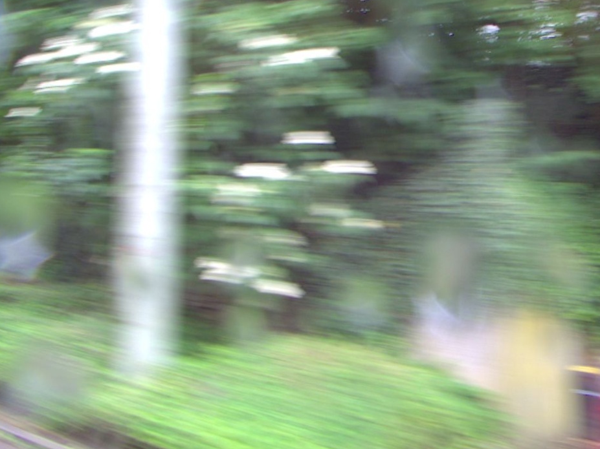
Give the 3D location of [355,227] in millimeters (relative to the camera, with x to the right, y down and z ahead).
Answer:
(499, 20, 5717)

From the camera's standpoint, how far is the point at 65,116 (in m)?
5.80

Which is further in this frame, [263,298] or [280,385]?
[263,298]

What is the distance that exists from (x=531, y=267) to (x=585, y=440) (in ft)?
11.0

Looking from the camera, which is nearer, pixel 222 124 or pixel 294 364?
pixel 294 364

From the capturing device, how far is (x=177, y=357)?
18.5ft

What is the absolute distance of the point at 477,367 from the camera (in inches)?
233

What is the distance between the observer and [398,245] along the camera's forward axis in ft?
21.7

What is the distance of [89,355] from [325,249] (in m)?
2.66

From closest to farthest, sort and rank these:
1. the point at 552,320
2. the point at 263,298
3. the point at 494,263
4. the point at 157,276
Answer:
the point at 157,276
the point at 263,298
the point at 494,263
the point at 552,320

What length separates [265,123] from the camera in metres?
5.73

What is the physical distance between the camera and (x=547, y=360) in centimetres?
712

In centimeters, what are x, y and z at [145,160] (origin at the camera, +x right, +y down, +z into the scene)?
(-108, -43, 487)

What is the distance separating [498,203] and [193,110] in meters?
2.82

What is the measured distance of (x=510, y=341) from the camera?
5.99 meters

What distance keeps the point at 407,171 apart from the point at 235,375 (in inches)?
131

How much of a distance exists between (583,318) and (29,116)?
271 inches

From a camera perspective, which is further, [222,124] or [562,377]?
[562,377]

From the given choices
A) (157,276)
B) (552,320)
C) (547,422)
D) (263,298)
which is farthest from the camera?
(552,320)

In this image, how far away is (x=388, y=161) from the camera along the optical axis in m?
6.73

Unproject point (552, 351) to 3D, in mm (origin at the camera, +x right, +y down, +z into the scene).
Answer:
(3112, 1487, 7444)

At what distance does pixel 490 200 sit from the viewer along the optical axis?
235 inches

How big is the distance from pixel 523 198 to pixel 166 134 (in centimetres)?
336
